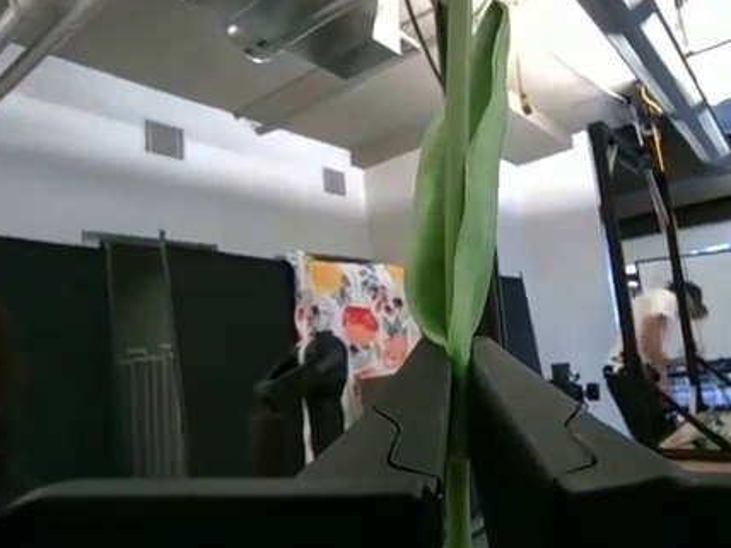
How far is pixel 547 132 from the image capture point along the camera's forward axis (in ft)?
14.855

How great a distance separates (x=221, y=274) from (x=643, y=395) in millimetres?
1736

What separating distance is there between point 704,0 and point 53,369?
10.842ft

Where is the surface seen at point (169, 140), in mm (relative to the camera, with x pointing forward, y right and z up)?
(3952, -1340, 922)

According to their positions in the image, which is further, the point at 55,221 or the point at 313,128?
the point at 313,128

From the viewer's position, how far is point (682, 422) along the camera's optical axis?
5.700 ft

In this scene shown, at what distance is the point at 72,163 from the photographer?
11.543ft

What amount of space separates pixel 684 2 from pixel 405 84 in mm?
1872

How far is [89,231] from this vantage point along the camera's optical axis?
3.501 meters

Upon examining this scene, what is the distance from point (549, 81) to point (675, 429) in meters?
3.067

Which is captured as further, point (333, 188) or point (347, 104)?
point (333, 188)

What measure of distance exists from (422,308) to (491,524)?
0.040m

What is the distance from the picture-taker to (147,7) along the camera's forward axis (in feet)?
10.197

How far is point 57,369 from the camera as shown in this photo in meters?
2.077

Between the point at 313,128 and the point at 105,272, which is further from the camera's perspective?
the point at 313,128

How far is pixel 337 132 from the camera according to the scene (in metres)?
4.658

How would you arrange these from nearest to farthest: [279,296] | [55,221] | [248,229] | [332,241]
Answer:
[279,296], [55,221], [248,229], [332,241]

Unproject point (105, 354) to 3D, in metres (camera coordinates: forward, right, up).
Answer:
(2.183, -0.977, -0.303)

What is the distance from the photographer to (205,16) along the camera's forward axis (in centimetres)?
318.9

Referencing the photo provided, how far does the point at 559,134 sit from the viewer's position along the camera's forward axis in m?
4.684

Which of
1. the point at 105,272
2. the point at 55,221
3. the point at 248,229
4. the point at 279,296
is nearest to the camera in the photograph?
the point at 105,272

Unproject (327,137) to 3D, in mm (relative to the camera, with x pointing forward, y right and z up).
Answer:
(4758, -314, 1161)

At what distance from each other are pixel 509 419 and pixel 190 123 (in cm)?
432.9
